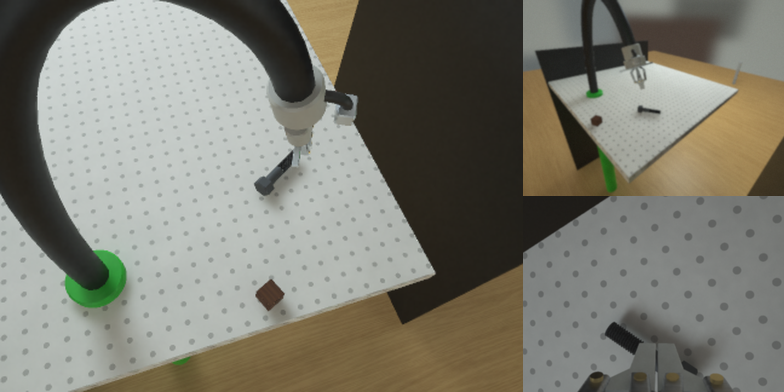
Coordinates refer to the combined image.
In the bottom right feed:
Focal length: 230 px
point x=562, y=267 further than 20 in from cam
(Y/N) N
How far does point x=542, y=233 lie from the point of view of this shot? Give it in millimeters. 854 mm
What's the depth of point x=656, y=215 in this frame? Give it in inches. 10.6 in
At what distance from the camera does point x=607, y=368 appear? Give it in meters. 0.282 m
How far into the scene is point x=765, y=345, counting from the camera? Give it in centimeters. 23.9 cm
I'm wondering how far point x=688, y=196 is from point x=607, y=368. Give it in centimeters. 22.8 cm
